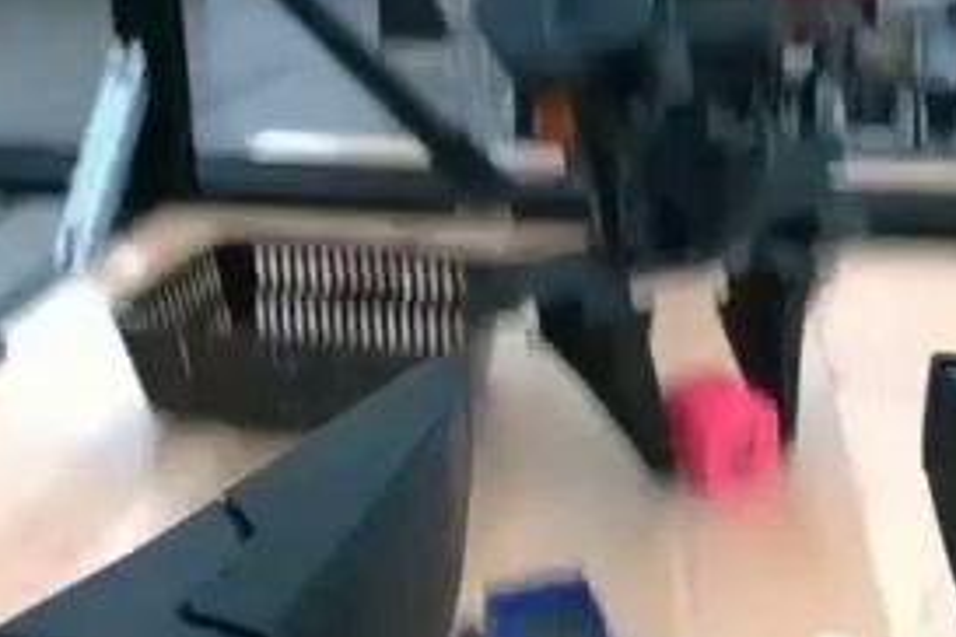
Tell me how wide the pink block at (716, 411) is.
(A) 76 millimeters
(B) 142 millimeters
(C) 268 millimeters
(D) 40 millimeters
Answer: D
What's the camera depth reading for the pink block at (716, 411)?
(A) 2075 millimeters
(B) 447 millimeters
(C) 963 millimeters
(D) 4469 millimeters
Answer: B
